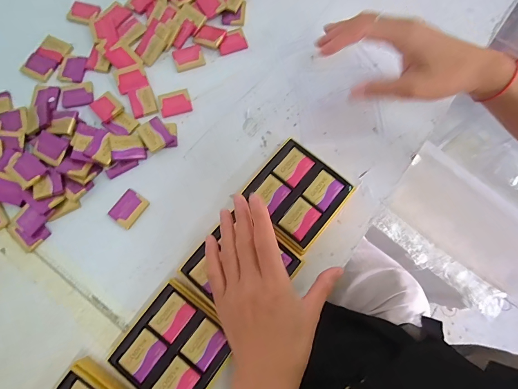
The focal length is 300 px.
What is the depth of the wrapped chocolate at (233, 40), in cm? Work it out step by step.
Edges: (218, 48), (246, 38)
True size: about 4.0 cm
Size in pixels = sqrt((246 - 218)^2 + (48 - 38)^2) = 30 px
Depth = focal length * true size / size in pixels = 300 * 4.0 / 30 = 40.0 cm
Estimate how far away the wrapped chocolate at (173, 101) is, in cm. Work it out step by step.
Edges: (159, 108), (190, 99)
True size: about 4.1 cm
Size in pixels = sqrt((190 - 159)^2 + (108 - 99)^2) = 32 px
Depth = focal length * true size / size in pixels = 300 * 4.1 / 32 = 38.4 cm
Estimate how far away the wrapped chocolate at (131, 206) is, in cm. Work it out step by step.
Edges: (139, 194), (116, 222)
True size: about 4.3 cm
Size in pixels = sqrt((139 - 116)^2 + (222 - 194)^2) = 36 px
Depth = focal length * true size / size in pixels = 300 * 4.3 / 36 = 35.8 cm
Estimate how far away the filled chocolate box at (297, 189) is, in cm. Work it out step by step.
Edges: (265, 164), (329, 221)
True size: about 10.0 cm
Size in pixels = sqrt((329 - 265)^2 + (221 - 164)^2) = 86 px
Depth = focal length * true size / size in pixels = 300 * 10.0 / 86 = 34.9 cm
